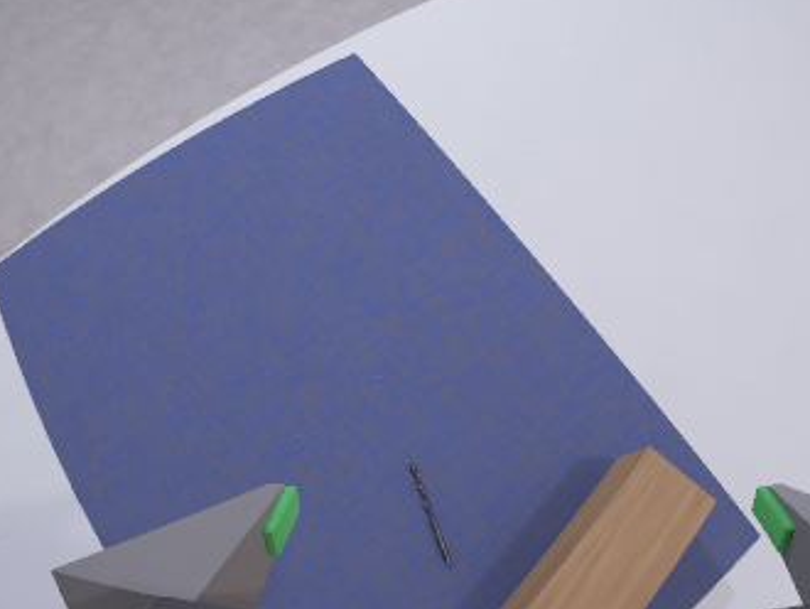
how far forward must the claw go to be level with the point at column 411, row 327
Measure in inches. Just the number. 9.0
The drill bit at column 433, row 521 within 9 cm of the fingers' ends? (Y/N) N
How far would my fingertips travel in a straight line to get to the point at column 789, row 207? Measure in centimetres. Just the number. 39.5
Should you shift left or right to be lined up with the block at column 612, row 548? right
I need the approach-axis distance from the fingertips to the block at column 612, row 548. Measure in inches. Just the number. 5.0
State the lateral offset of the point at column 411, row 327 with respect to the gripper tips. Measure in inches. 2.0 to the left
